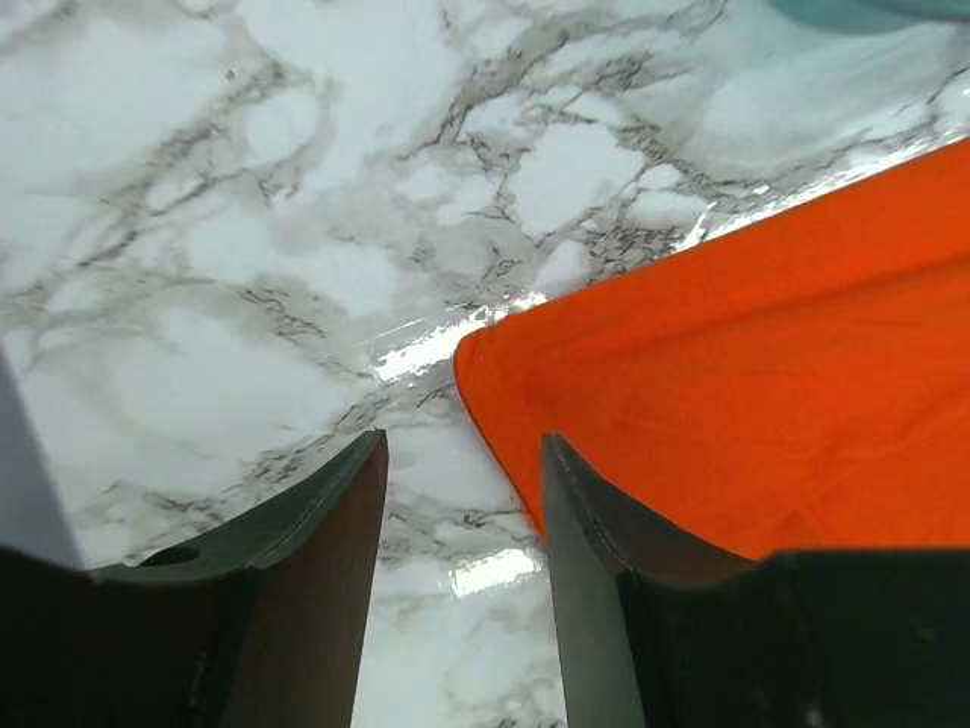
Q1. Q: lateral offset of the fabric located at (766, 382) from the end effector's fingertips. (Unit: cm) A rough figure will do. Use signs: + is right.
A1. 12

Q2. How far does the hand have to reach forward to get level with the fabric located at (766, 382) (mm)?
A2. 73

